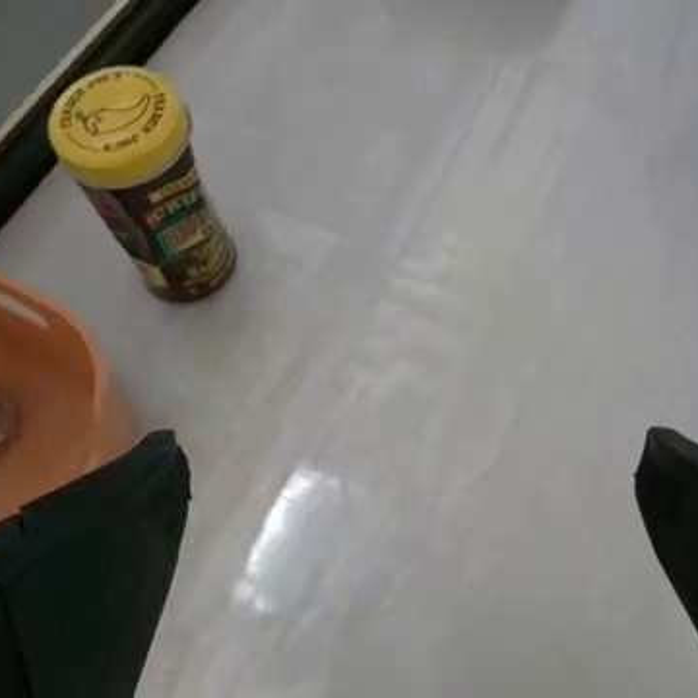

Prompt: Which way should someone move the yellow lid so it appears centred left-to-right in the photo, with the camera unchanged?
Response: Right.

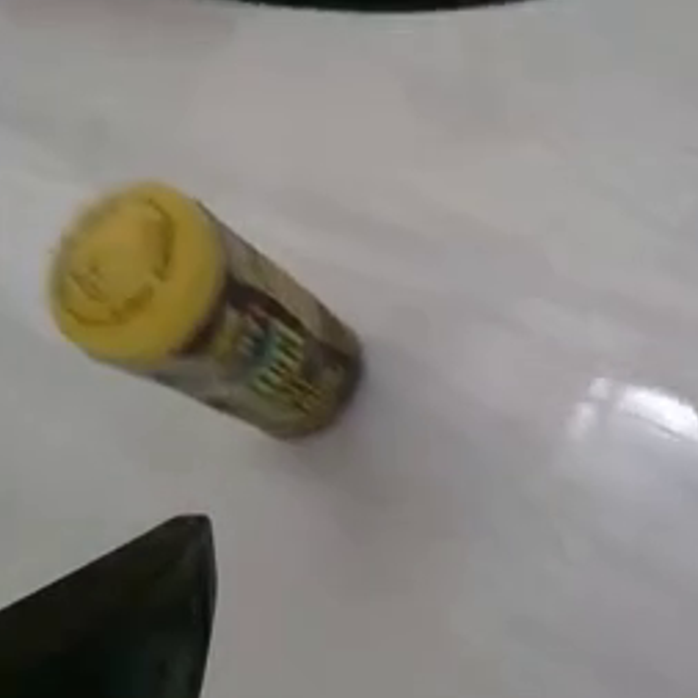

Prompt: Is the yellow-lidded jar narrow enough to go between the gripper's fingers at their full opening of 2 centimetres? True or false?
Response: False.

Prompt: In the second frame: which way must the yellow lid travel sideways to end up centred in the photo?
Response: Right.

